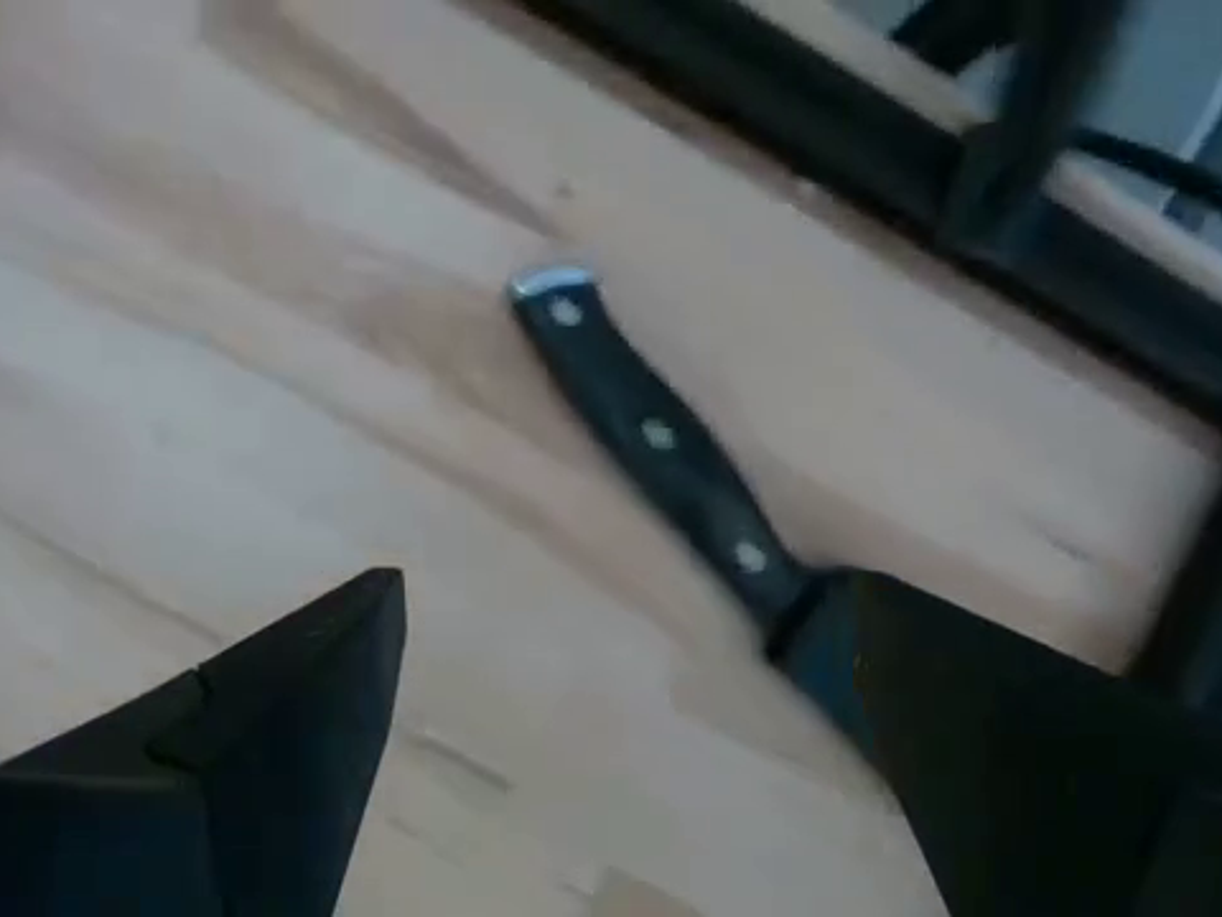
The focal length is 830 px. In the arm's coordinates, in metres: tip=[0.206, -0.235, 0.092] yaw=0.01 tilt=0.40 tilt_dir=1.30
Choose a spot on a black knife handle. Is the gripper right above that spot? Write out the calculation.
Black knife handle: at (668, 454)
Where the gripper would land: (546, 547)
Offset right in the picture: about 0.028 m
Offset up in the picture: about 0.023 m
Picture right, in the arm's axes = (cos(yaw), sin(yaw)) = (cos(0.01), sin(0.01)) = (1.000, 0.010)
Picture up, in the arm's axes = (-sin(yaw), cos(yaw)) = (-0.010, 1.000)
Move = offset right * picture right + offset up * picture up = 0.028 * (1.000, 0.010) + 0.023 * (-0.010, 1.000) = (0.028, 0.023) m
Goal = tip + move = (0.206, -0.235) + (0.028, 0.023) = (0.234, -0.212) m
Length of the move = sqrt(0.028^2 + 0.023^2) = 0.036 m
Lined up (within 0.02 m)? 0.036 >= 0.02, so no
